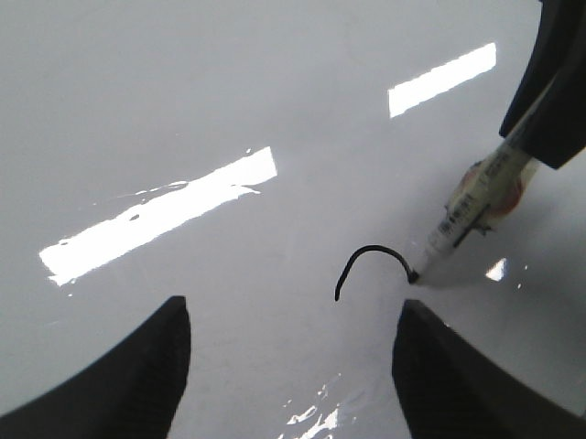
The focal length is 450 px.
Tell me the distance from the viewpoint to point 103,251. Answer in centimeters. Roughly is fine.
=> About 22 cm
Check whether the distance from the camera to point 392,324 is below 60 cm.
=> Yes
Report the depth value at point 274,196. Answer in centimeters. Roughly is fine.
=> About 26 cm
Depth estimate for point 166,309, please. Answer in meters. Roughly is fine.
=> About 0.10 m
